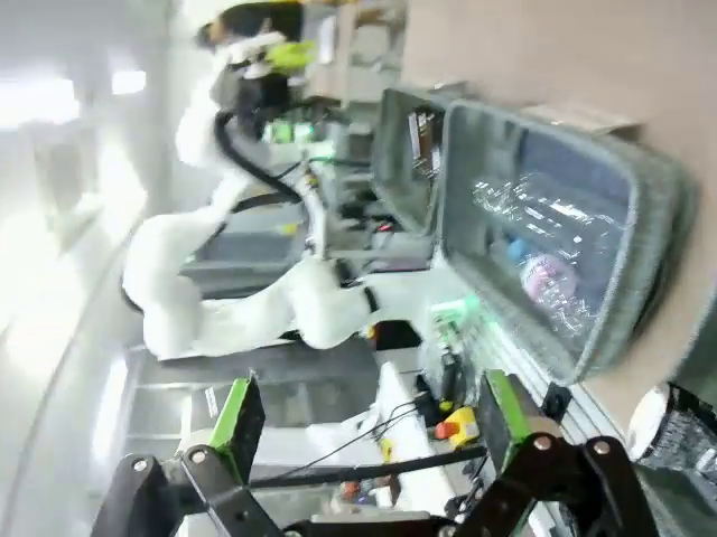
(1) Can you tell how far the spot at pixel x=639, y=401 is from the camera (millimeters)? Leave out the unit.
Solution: 317
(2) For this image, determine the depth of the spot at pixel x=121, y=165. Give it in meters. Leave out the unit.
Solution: 3.523
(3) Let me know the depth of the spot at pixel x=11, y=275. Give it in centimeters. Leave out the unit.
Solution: 186.8
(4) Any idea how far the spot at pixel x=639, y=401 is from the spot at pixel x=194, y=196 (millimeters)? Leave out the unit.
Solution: 5320
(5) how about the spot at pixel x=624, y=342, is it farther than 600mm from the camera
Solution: No
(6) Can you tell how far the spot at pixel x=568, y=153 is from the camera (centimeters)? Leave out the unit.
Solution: 39.9
